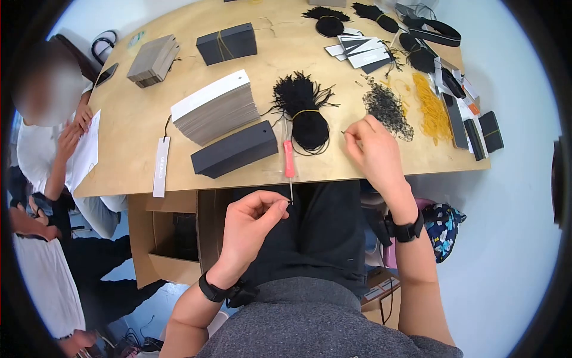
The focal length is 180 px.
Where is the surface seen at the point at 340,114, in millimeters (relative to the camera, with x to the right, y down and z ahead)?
(102, -132, 325)

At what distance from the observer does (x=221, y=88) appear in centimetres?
21.7

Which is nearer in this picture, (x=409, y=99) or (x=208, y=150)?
(x=208, y=150)

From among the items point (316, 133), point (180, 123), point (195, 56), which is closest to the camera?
point (180, 123)

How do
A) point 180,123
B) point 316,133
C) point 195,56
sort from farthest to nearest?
point 195,56
point 316,133
point 180,123

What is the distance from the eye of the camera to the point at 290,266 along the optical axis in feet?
1.333

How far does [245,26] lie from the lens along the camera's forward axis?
0.900 ft

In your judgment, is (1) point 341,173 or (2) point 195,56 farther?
(2) point 195,56

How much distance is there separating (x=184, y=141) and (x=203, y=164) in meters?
0.134

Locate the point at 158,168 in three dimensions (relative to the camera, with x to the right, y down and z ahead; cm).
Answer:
(-26.6, -3.1, 30.9)

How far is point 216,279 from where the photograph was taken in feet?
0.764

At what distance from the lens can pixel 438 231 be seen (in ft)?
1.491

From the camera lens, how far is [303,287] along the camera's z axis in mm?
343

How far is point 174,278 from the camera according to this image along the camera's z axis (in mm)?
679

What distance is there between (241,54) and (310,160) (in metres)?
0.289

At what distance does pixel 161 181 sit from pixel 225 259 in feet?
0.700

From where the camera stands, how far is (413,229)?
0.234m

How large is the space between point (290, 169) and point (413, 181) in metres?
0.905

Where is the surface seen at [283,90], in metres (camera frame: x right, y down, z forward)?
(-0.008, -0.182, 0.330)

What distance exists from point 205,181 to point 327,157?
8.90 inches

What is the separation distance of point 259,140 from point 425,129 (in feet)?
1.235

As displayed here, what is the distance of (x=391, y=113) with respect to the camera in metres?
0.328

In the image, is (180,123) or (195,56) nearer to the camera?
(180,123)
